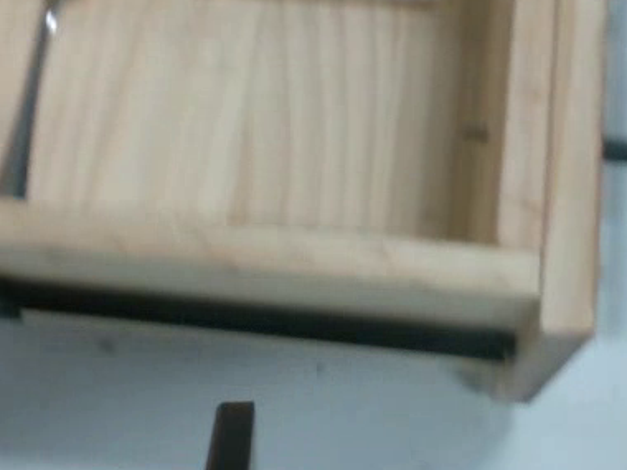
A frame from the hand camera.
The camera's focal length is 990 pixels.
(1) What distance is there between the point at [106, 337] and the point at [15, 81]?
a) 13.1 centimeters
b) 26.0 centimeters
Solution: a
(2) whether the point at [388, 122] is farther from the viewer than the point at [180, 315]
a) Yes
b) No
Solution: a
(3) whats closer to the camera the point at [15, 81] or the point at [558, 221]
a) the point at [558, 221]
b) the point at [15, 81]
Solution: a
(4) From the camera, how far is the point at [294, 287]?
a) 32.7 centimeters
b) 15.1 centimeters
c) 6.9 centimeters
d) 3.2 centimeters
Solution: a
(5) Give the depth of the point at [381, 292] relative to the camera.
a) 45.0 centimeters
b) 22.9 centimeters
c) 32.1 centimeters
Solution: c
